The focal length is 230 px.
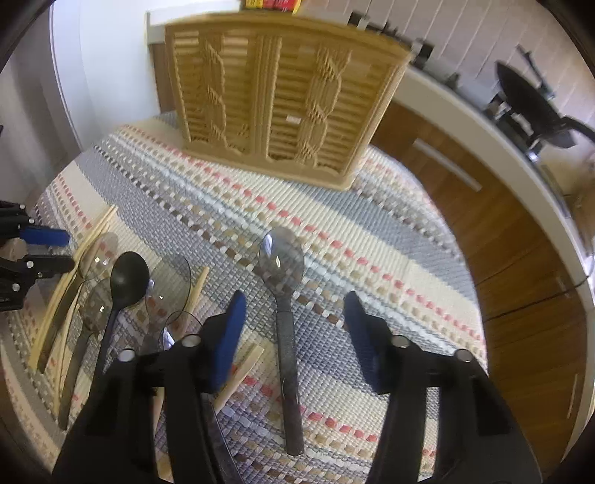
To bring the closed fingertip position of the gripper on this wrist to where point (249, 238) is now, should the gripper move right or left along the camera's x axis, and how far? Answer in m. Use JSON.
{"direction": "left", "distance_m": 0.039}

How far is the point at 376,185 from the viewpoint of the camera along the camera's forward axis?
236 millimetres

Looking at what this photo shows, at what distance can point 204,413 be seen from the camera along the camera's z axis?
0.158ft

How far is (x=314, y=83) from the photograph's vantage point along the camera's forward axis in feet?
0.423

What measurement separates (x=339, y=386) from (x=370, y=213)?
0.520ft

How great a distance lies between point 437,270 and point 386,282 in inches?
2.64

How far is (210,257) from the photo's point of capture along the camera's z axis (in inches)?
6.64

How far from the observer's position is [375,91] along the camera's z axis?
4.97 inches

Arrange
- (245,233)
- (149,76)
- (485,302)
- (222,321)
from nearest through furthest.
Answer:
1. (222,321)
2. (245,233)
3. (149,76)
4. (485,302)

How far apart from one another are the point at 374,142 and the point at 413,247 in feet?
0.716

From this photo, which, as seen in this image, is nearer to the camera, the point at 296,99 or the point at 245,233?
the point at 296,99

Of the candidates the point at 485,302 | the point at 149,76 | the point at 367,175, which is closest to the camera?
the point at 367,175

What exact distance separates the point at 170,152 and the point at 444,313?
1.083ft

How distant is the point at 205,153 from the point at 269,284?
14.9 cm

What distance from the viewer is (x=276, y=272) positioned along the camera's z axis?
0.562ft

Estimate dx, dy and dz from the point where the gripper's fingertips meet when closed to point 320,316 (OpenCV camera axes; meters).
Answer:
(0.017, 0.018, 0.032)

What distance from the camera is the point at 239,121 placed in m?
0.169

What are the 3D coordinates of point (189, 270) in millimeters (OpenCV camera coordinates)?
(-82, 21, 161)

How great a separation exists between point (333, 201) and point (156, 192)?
6.83 inches

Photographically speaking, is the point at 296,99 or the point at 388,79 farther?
the point at 296,99

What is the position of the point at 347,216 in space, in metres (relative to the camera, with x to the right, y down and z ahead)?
(0.048, -0.025, 0.209)

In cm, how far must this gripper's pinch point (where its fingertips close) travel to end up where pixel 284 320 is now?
3.2

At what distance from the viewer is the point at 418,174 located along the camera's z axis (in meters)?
0.346

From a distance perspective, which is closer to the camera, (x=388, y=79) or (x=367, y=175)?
(x=388, y=79)

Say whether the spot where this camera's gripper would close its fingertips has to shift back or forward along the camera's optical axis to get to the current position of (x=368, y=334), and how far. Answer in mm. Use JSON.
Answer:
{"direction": "back", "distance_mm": 45}

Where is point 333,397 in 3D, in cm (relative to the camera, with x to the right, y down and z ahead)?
(2.7, 11.0, 13.4)

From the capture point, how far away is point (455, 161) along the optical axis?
0.285 meters
